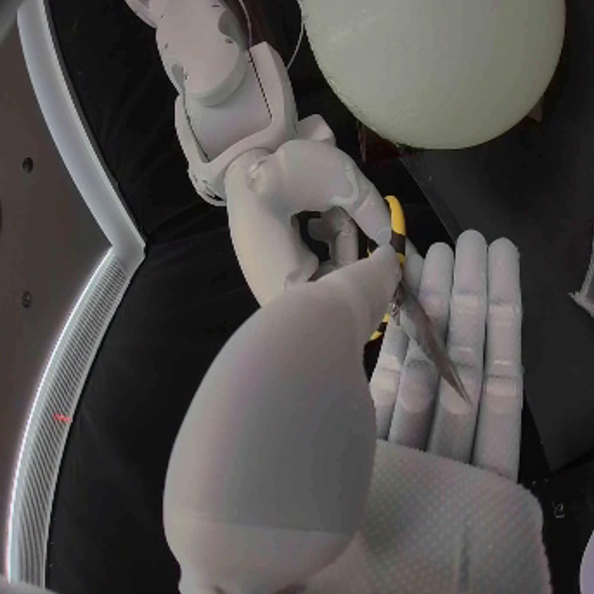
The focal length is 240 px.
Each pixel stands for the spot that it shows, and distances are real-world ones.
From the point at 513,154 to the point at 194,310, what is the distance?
912 millimetres

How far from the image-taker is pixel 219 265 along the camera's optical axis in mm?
958

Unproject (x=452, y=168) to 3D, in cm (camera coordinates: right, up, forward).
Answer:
(19.7, 14.1, 24.9)

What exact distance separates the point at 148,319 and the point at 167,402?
40.6cm

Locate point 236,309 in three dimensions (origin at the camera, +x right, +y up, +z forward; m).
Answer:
(-0.202, -0.030, 0.780)

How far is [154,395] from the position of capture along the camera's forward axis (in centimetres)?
67.0

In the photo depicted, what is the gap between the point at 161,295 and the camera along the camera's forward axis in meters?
0.981

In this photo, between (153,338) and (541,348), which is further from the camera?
(153,338)

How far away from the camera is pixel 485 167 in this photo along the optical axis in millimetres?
175

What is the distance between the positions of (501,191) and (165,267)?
1280mm

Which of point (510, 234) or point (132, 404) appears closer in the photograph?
point (510, 234)

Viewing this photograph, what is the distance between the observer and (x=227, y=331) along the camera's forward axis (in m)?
0.732

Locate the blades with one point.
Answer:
(433, 343)

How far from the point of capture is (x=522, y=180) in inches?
4.97

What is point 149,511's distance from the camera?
45.2cm

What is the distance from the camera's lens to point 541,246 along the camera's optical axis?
11.5 centimetres

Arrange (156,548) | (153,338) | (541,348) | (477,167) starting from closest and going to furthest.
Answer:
(541,348) < (477,167) < (156,548) < (153,338)

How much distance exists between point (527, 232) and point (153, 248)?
160.1cm
